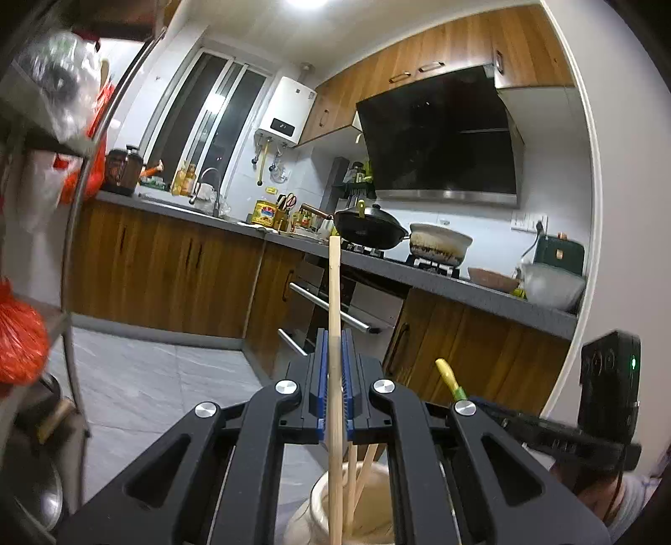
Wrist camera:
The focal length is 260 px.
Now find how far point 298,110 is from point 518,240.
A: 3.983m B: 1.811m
B

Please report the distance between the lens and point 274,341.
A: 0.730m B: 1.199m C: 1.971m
B

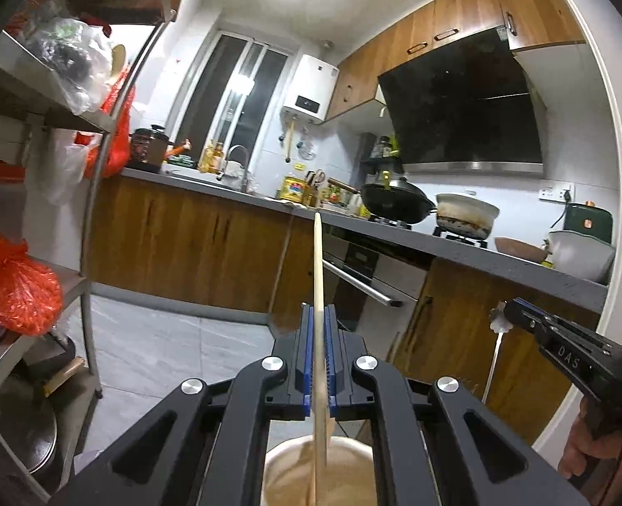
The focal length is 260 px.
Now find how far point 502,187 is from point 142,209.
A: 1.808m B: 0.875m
A

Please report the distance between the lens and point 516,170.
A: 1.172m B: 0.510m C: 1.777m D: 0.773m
D

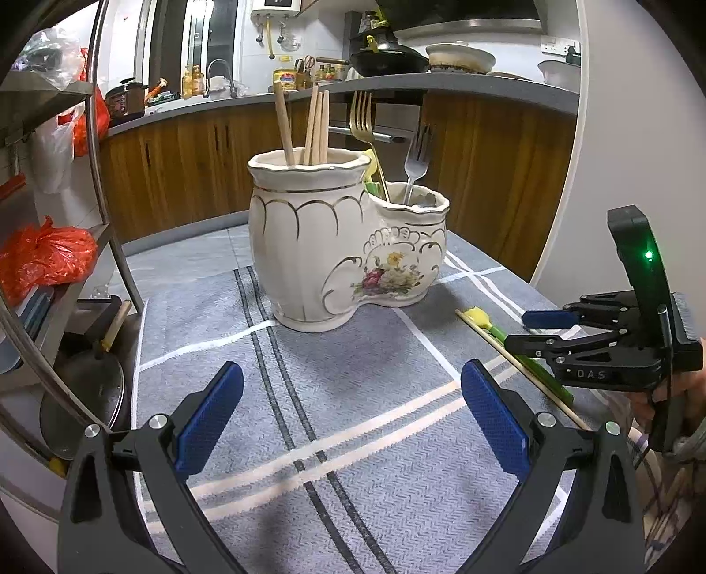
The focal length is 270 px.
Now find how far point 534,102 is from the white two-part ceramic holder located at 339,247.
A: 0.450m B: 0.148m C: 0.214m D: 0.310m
A

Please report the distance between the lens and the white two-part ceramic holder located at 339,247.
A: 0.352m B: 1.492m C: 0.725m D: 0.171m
D

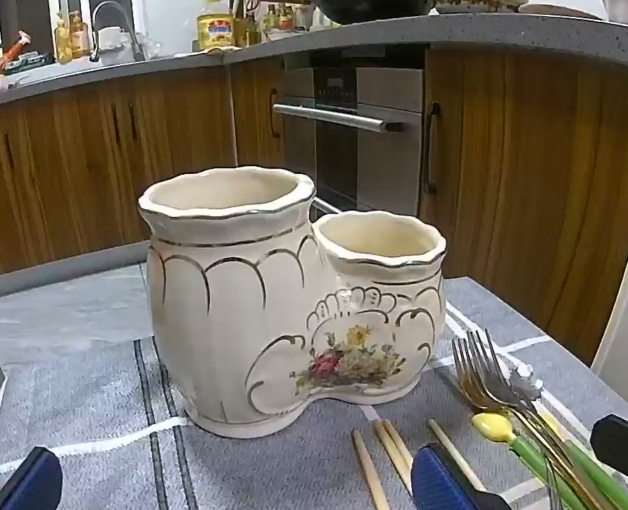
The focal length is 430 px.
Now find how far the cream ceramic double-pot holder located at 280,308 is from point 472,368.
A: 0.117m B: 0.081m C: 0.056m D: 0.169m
D

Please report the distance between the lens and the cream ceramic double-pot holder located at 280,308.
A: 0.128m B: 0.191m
B

